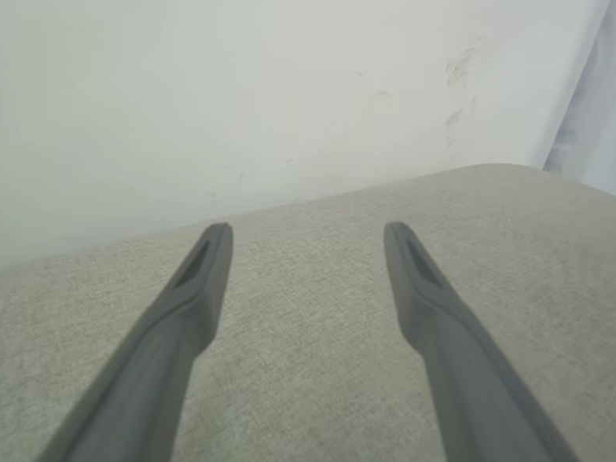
Which is further into the scene, point (535,362) or the pale wall @ (174,71)?
a: the pale wall @ (174,71)
b: point (535,362)
Answer:
a
How far from the camera would you say point (20,335) is?
a: 69 mm
b: 199 mm
c: 117 mm
Answer:
b
camera to point (114,115) distance pls
a: 1298 mm
b: 385 mm
c: 210 mm
d: 707 mm
Answer:
b
I'd like to know how much farther point (139,35) is than point (12,9) from where the camera is.
a: 105 mm
b: 59 mm
c: 33 mm
Answer:
b
How much distance separates the camera from point (105,46)?
a: 235 mm
b: 354 mm
Answer:
b
please estimate depth for point (460,219)
a: 351 mm
b: 753 mm
Answer:
a
